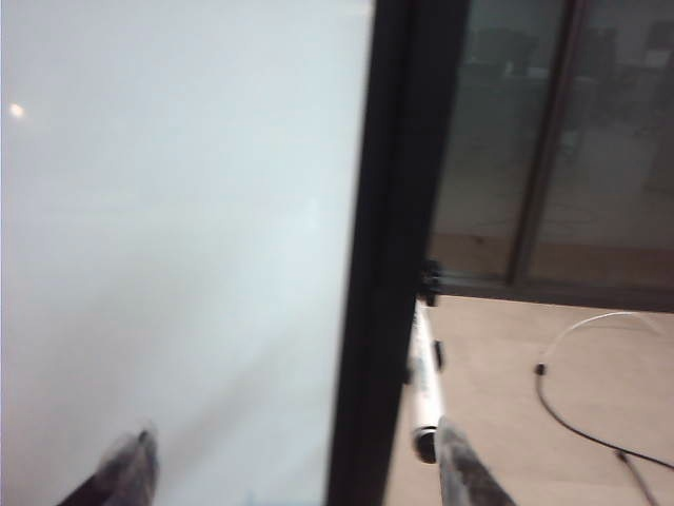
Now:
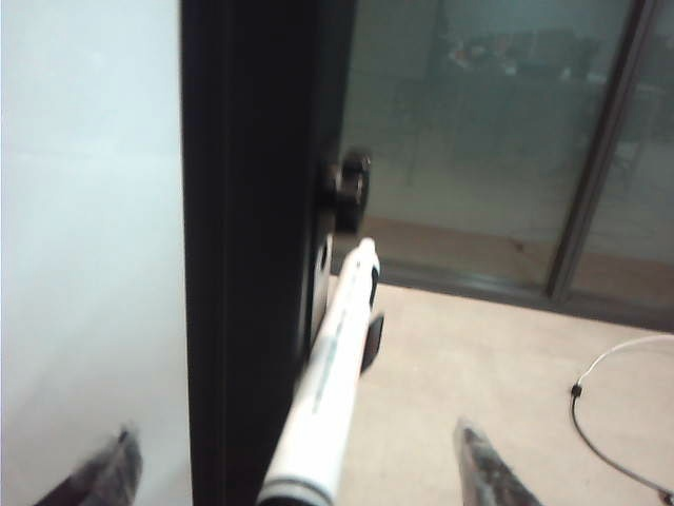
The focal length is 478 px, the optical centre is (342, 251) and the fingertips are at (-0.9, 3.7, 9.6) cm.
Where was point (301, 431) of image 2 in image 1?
[424, 406]
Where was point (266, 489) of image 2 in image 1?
[415, 432]
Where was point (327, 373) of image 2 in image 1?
[423, 377]
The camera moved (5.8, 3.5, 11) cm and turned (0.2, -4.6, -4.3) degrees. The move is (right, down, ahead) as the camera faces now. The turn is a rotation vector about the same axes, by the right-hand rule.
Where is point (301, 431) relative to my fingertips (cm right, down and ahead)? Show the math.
In image 1: (424, 406)
Lens distortion: small
With the camera's turn undone = (424, 406) rotated by (-0.2, 4.6, 4.3) degrees = (452, 418)
Disparity in x = 452 - 301 = 151 px
Pixels from centre = 452 - 342 = 110 px
Depth = (focal length · move right - pixels from centre · move ahead) / disparity = (478 · 5.8 - 110 · 11) / 151 = (2772.4 - 1210) / 151 = 1562.4 / 151 = 10.3 cm
Right of the camera = (x - centre x) · depth / focal length = (301 - 342) · 10.3 / 478 = -0.9 cm
Down from the camera = (y - centre y) · depth / focal length = (431 - 251) · 10.3 / 478 = 3.9 cm
From the fingertips = (right, down, depth) - fingertips = (-0.9, 3.9, 10.3) - (-0.9, 3.7, 9.6) = (0.0, 0.2, 0.7) cm
Would closing now pinch that exact spot? maybe
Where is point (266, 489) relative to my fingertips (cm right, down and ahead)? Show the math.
In image 1: (415, 432)
Lens distortion: small
With the camera's turn undone = (415, 432) rotated by (-0.2, 4.6, 4.3) degrees = (441, 443)
Disparity in x = 441 - 266 = 175 px
Pixels from centre = 441 - 342 = 99 px
Depth = (focal length · move right - pixels from centre · move ahead) / disparity = (478 · 5.8 - 99 · 11) / 175 = (2772.4 - 1089) / 175 = 1683.4 / 175 = 9.6 cm
Right of the camera = (x - centre x) · depth / focal length = (266 - 342) · 9.6 / 478 = -1.5 cm
Down from the camera = (y - centre y) · depth / focal length = (489 - 251) · 9.6 / 478 = 4.8 cm
From the fingertips = (right, down, depth) - fingertips = (-1.5, 4.8, 9.6) - (-0.9, 3.7, 9.6) = (-0.6, 1.1, 0.0) cm
Would closing now pinch that exact spot? yes
